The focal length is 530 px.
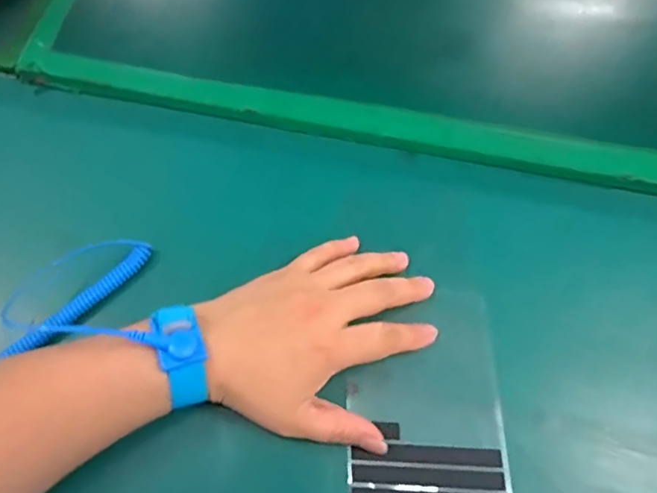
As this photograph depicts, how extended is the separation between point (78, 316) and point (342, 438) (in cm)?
18.4

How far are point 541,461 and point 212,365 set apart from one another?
0.222 m

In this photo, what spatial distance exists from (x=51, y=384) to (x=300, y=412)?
0.140 metres

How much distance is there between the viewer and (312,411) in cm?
32.4

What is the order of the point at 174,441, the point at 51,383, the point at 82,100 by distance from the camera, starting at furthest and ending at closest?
the point at 82,100, the point at 174,441, the point at 51,383

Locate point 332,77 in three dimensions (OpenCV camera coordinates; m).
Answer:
(0.006, -0.387, 1.190)

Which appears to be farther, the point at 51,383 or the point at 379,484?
the point at 379,484

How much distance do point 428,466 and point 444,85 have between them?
98.7 centimetres

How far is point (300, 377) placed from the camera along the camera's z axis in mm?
316

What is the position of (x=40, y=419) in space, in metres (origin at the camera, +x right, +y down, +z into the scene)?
(-0.158, 0.093, 0.284)

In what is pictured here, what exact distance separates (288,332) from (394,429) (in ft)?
0.307

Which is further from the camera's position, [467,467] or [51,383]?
[467,467]

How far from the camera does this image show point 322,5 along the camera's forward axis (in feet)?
3.574

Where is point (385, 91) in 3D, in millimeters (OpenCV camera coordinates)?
(126, -366, 1235)

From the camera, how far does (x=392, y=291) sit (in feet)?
1.161

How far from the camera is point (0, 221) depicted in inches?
35.98

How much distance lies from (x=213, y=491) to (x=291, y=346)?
0.103 meters

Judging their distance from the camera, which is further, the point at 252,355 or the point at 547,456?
the point at 547,456

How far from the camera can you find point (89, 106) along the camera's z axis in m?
0.437

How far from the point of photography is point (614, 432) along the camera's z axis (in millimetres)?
386

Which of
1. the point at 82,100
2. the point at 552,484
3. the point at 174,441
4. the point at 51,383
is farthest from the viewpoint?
the point at 82,100

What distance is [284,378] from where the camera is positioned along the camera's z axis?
0.312 meters

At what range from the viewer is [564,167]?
416 millimetres
